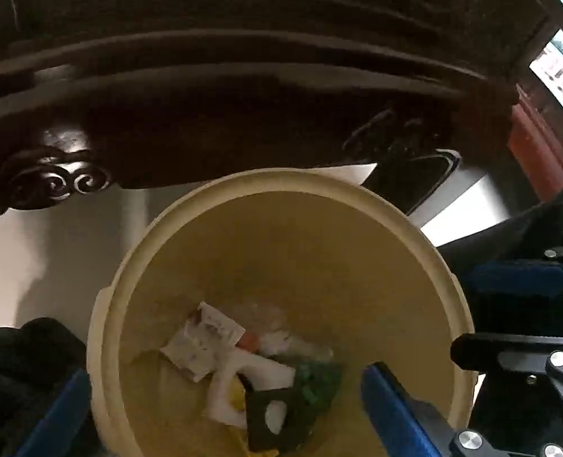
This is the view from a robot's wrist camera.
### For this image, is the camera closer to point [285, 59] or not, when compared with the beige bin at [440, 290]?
Yes

